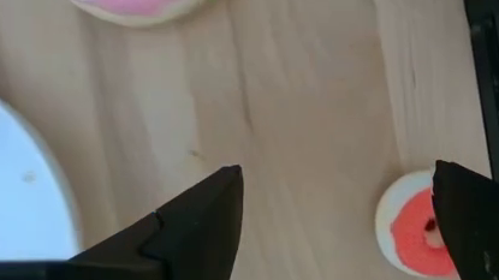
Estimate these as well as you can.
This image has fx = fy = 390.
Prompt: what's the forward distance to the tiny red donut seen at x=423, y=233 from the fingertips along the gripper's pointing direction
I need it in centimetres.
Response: 5.7 cm.

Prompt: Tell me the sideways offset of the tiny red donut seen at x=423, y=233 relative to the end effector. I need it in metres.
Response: Right: 0.049 m.

